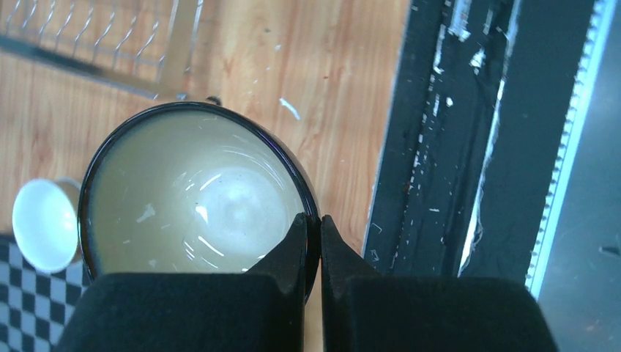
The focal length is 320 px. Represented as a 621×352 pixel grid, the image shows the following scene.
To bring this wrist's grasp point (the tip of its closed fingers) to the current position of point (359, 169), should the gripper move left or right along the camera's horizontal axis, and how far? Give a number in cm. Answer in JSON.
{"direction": "right", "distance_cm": 4.7}

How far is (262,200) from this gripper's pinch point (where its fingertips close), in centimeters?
3.8

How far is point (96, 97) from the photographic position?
1.531ft

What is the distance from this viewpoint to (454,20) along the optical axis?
0.969 ft

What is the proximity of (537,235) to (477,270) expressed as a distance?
0.196 feet

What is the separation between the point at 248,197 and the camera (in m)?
0.18

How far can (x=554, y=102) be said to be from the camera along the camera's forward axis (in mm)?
268

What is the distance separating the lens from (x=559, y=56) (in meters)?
0.27

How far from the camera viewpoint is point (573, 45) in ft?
0.86

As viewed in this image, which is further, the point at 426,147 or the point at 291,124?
the point at 291,124

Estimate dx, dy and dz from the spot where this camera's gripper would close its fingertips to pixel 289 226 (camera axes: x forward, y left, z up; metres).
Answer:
(0.017, 0.013, -0.006)

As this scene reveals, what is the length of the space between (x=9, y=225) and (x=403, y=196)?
67.9 cm

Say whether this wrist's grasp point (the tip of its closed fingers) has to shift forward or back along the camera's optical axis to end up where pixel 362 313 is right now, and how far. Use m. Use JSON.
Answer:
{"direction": "back", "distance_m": 0.117}

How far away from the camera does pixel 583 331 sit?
269 mm

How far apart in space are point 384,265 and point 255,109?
22.7cm

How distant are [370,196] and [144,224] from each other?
0.718ft

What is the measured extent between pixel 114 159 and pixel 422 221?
0.27 meters

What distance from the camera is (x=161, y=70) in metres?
0.42

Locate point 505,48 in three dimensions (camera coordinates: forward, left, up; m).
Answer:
(0.280, -0.170, 0.117)

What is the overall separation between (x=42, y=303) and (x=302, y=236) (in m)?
0.61

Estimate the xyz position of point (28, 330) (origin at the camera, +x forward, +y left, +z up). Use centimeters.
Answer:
(51.2, 47.1, -24.7)

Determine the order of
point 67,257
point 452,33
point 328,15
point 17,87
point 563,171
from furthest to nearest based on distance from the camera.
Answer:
point 17,87
point 67,257
point 328,15
point 452,33
point 563,171

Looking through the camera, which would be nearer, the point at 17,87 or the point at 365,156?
the point at 365,156

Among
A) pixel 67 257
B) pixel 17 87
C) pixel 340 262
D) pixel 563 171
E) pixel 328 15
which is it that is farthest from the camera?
pixel 17 87

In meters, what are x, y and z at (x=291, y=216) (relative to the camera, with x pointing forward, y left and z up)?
(0.163, 0.012, -0.019)

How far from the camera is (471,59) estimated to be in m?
0.29

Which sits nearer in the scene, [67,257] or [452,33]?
[452,33]
